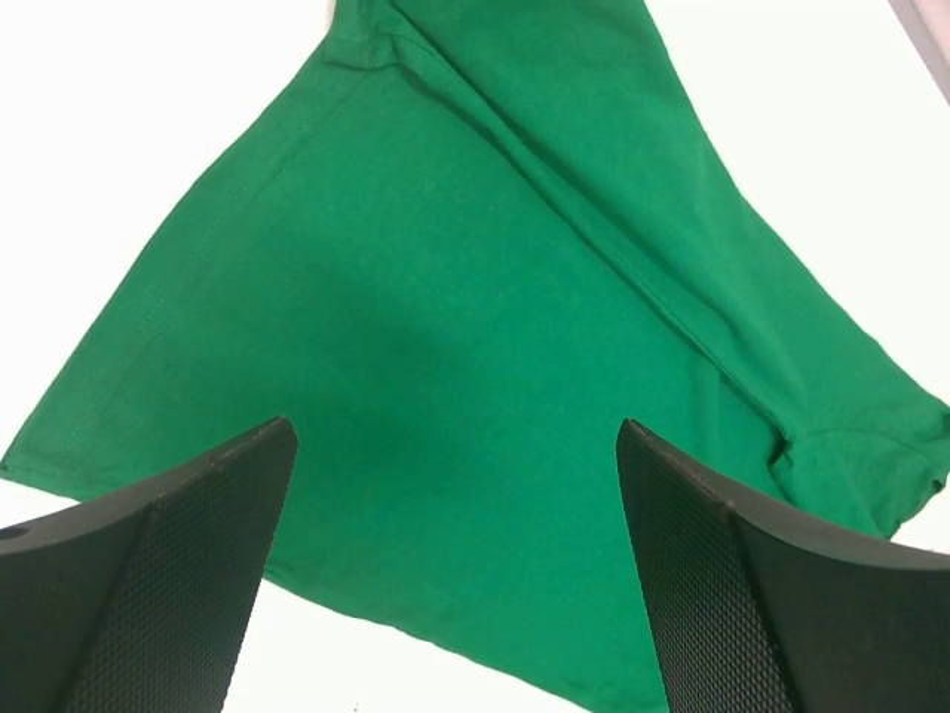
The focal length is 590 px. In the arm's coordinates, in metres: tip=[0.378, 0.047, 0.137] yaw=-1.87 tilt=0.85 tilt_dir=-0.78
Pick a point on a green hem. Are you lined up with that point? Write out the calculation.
Green hem: pixel (389, 618)
Spot straight below the gripper: (333, 359)
Error right in the picture ≈ 0.026 m
Error up in the picture ≈ -0.136 m
Picture right, in the arm's axes = (cos(yaw), sin(yaw)) = (cos(-1.87), sin(-1.87)) = (-0.295, -0.956)
Picture up, in the arm's axes = (-sin(yaw), cos(yaw)) = (0.956, -0.295)
Move = error right · picture right + error up · picture up = 0.026 · (-0.295, -0.956) + (-0.136) · (0.956, -0.295) = (-0.138, 0.015) m
Goal = tip + move = (0.378, 0.047) + (-0.138, 0.015) = (0.240, 0.062) m
Distance to move = √((-0.138)² + 0.015²) = 0.139 m
Lined up (within 0.02 m)? 0.139 ≥ 0.02, so no
